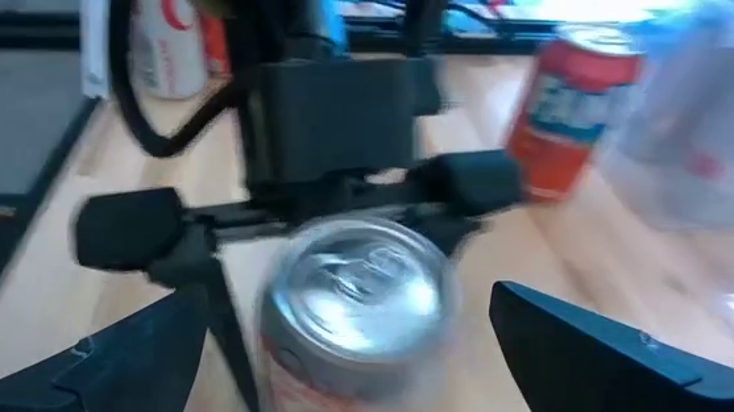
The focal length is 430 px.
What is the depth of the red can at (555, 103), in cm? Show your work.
Physical size ≈ 5.6 cm
Edge pixels: (527, 90), (604, 128)
Apparent size = √((604 - 527)² + (128 - 90)²) = 86 px
Distance = focal length × physical size / apparent size = 430 × 5.6 / 86 = 28.0 cm
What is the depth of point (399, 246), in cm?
14.0
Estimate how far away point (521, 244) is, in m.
0.311
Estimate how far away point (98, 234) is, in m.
0.152
